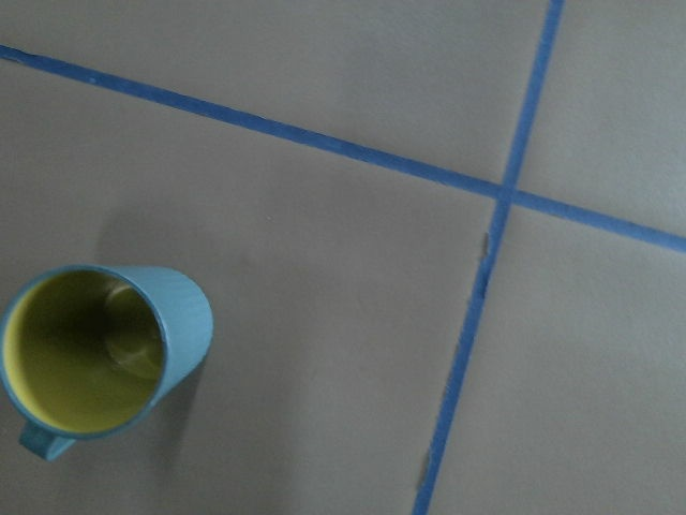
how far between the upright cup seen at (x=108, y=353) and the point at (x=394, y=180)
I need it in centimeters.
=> 21.1 centimeters.
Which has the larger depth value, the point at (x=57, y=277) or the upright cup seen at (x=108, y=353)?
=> The upright cup seen at (x=108, y=353).
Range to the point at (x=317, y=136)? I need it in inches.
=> 12.8 inches.
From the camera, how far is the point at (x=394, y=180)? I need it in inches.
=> 12.8 inches.
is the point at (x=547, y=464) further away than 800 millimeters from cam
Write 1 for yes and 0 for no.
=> 0
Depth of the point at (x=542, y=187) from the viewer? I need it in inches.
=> 12.8 inches.
